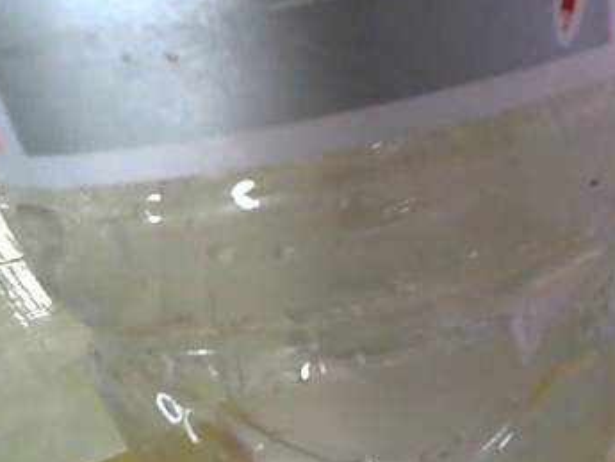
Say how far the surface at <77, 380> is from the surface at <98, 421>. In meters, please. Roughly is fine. My estimate is 0.01m.
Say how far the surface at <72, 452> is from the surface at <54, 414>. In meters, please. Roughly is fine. My estimate is 0.01m.
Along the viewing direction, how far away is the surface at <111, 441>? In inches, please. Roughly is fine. About 7in.
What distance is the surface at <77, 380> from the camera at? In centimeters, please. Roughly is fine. The surface at <77, 380> sits about 16cm away.
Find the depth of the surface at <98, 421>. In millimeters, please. The camera is 167mm from the surface at <98, 421>.
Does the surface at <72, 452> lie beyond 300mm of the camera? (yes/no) No.
